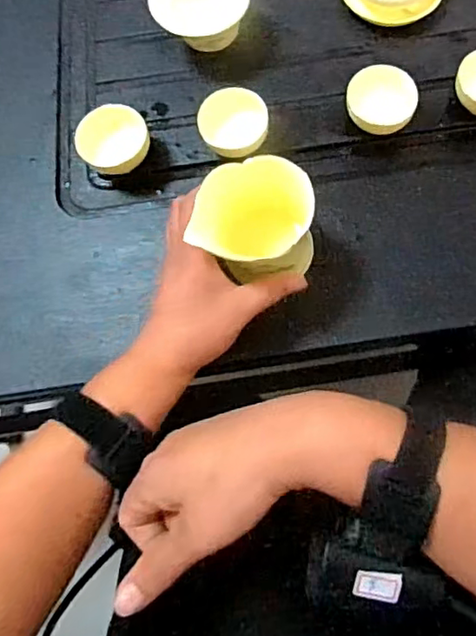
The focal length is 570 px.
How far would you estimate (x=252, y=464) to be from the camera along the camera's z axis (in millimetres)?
325

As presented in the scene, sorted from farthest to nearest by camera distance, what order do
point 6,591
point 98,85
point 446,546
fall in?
1. point 98,85
2. point 6,591
3. point 446,546

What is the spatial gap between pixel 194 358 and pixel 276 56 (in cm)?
30.7

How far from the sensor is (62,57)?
1.772 ft

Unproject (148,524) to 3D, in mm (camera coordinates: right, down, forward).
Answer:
(-49, 111, 369)

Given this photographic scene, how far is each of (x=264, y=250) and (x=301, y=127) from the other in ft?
0.588

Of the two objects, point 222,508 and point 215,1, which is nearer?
point 222,508

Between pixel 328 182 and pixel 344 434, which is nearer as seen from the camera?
pixel 344 434

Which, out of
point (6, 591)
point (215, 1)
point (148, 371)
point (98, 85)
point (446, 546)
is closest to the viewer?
point (446, 546)

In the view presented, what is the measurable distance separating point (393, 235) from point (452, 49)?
0.202 m

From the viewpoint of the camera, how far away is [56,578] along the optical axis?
378 mm

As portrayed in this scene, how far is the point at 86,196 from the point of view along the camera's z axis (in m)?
0.513

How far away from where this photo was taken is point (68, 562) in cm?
38.2

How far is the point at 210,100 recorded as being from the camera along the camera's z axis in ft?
1.512

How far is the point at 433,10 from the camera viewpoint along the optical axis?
1.606ft

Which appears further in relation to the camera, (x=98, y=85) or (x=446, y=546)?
(x=98, y=85)

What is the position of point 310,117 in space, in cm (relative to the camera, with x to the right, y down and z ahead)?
(6.8, -18.9, 49.5)

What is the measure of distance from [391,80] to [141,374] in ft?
1.007

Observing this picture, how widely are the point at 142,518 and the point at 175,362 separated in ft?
0.291

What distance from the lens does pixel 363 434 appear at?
313mm

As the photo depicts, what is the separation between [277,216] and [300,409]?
128 mm

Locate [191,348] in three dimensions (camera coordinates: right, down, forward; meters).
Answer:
(-0.028, 0.014, 0.387)

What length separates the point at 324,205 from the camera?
47.8cm
